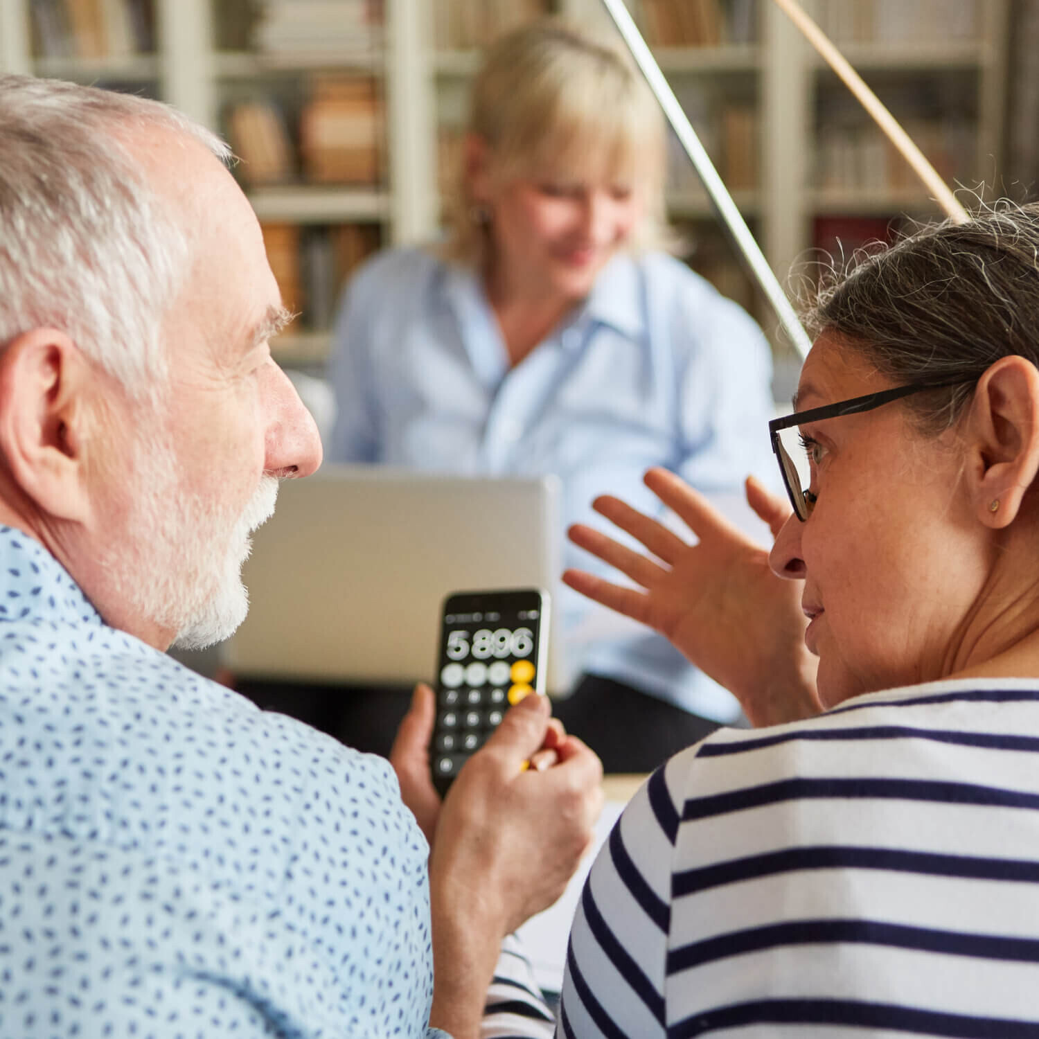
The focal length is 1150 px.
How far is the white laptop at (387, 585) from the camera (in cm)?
133.2
